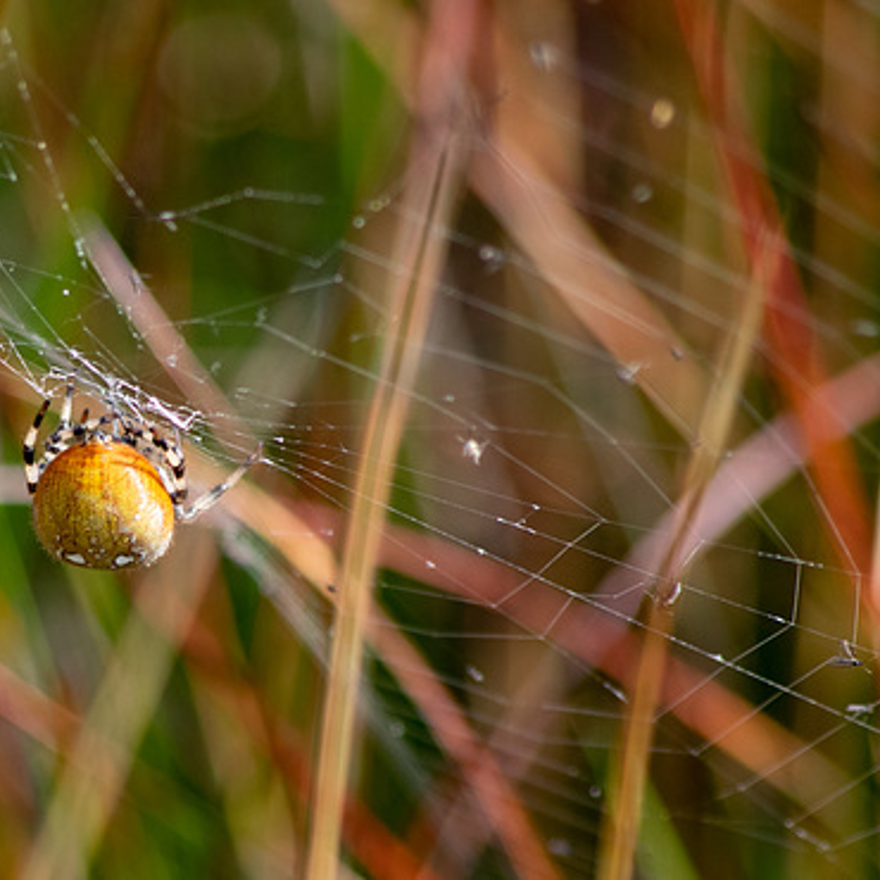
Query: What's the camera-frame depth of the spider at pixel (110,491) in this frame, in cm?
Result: It's roughly 18.5 centimeters from the lens.
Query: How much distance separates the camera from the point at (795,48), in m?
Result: The camera is 0.225 meters from the point at (795,48).
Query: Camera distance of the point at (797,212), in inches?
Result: About 8.7 inches from the camera.
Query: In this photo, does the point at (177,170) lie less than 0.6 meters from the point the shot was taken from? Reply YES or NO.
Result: YES.
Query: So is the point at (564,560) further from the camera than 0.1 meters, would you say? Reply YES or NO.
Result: YES.
